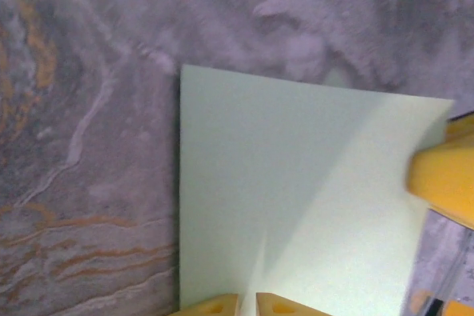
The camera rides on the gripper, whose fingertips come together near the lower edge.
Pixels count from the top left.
Question: Up or down in the image to point at the pale sheet at [302, 176]?
Answer: Up.

Question: From where this photo was taken, how far away is the pale sheet at [302, 176]?
Answer: 4.0 inches.

Question: Which side of the fingers is the pale sheet at [302, 176] on, and how far over?
Answer: 0.7 inches right.

